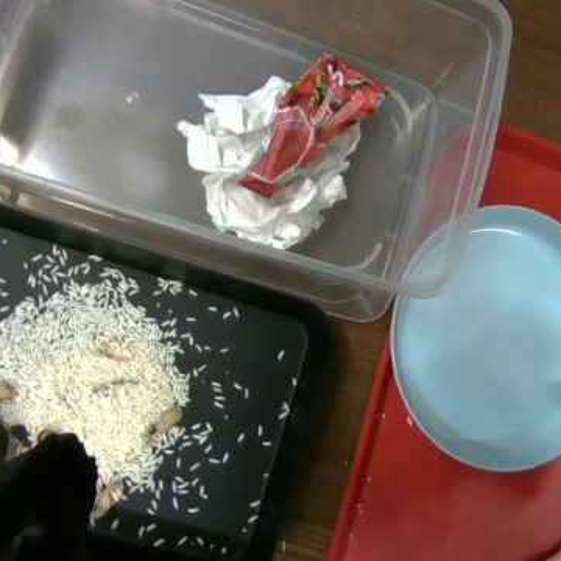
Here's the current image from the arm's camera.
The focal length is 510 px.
How much further along its pointing direction must the tool tip go to reach the level of the plate seen at (507, 343)?
249 millimetres
How far to go forward till I'm level with the red wrapper seen at (332, 98)?
301 millimetres
Is the plate seen at (507, 343) on the left or right of the gripper as seen in the photo?
right
Is the gripper lined up with the red wrapper seen at (332, 98) to within 20 millimetres? Reply YES or NO.
NO
